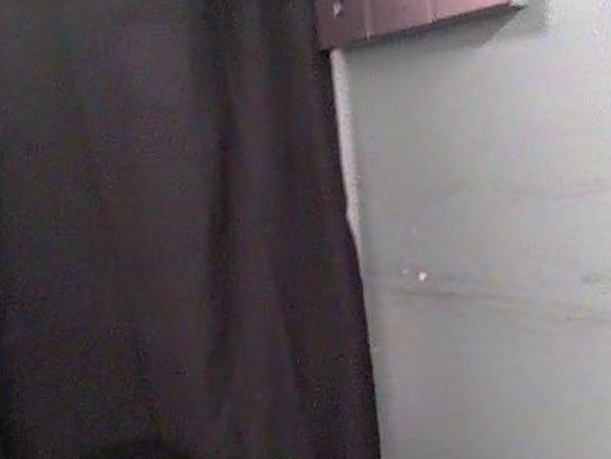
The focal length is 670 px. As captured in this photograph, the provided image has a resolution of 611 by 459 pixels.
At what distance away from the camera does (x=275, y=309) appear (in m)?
0.90

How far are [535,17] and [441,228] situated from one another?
0.843 feet

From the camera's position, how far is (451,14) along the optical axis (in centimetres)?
72.3

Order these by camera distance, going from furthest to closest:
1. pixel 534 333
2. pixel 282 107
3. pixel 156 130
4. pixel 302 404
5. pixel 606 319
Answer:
pixel 302 404 > pixel 282 107 > pixel 156 130 > pixel 534 333 > pixel 606 319

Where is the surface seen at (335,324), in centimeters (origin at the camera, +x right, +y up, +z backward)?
(4.0, -13.1, -89.8)

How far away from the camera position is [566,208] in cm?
70.9

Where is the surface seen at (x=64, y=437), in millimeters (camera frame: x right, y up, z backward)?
(-303, -262, -808)

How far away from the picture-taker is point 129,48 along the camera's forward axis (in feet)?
2.57

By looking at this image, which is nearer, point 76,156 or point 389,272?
point 76,156

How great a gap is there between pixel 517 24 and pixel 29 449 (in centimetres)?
74.0

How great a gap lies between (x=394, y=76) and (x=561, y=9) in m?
0.21

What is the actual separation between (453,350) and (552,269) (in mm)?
176

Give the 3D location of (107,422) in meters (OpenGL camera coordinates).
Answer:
(-0.257, -0.251, -0.836)

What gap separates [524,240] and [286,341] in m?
0.35

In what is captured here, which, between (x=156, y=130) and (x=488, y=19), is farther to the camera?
(x=156, y=130)

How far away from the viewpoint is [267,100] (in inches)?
33.77

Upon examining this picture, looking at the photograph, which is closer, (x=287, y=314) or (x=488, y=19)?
(x=488, y=19)

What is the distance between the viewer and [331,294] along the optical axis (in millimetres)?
895

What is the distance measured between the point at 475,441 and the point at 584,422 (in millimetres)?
154

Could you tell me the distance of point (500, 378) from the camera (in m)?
0.80

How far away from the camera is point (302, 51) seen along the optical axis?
857 millimetres

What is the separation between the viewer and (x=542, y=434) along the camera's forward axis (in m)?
0.77

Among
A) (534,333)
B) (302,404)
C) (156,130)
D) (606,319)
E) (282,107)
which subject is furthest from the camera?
(302,404)
